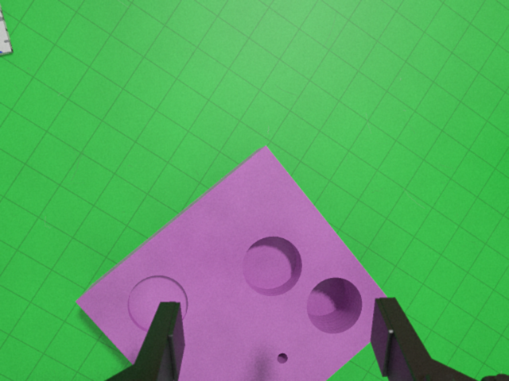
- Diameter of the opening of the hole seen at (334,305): 3.3 centimetres
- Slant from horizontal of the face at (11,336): 0°
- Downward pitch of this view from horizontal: 83°
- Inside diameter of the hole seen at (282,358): 0.6 centimetres
